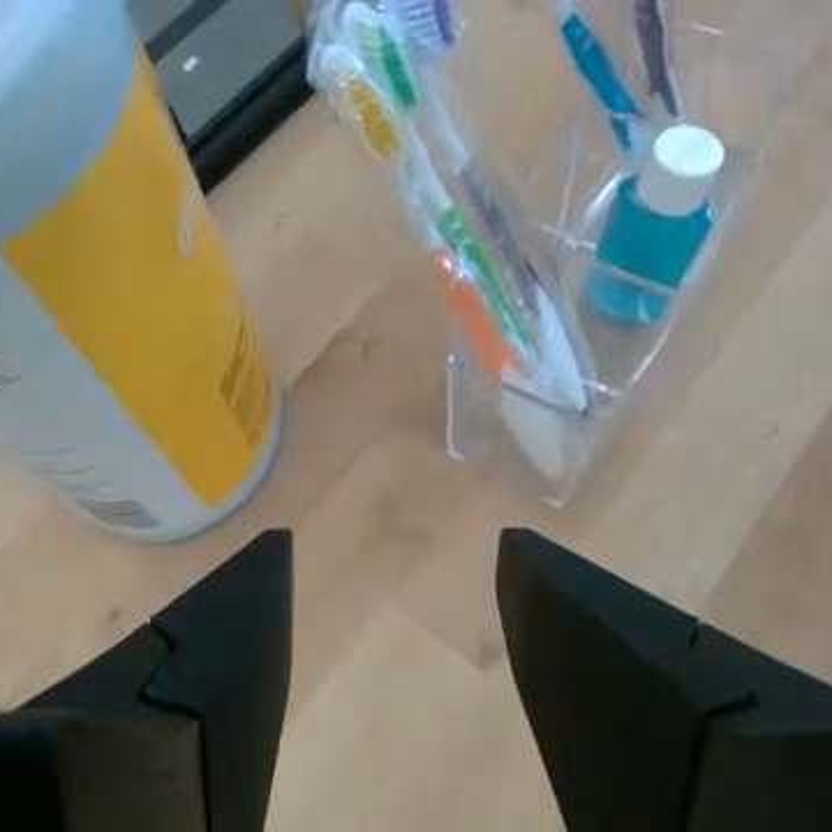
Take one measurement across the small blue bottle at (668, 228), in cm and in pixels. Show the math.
Physical size ≈ 3.3 cm
Endpoints: (614, 206), (701, 243)
Size in pixels = √((701 − 614)² + (243 − 206)²) = 95 px
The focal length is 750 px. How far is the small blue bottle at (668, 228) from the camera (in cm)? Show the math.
Distance = focal length × physical size / size in pixels = 750 × 3.3 / 95 = 26.1 cm
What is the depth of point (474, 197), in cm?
22.8
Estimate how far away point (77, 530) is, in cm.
32.2
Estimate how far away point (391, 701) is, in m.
0.28
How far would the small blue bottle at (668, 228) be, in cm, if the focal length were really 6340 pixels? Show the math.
Distance = focal length × physical size / size in pixels = 6340 × 3.3 / 95 = 220.2 cm
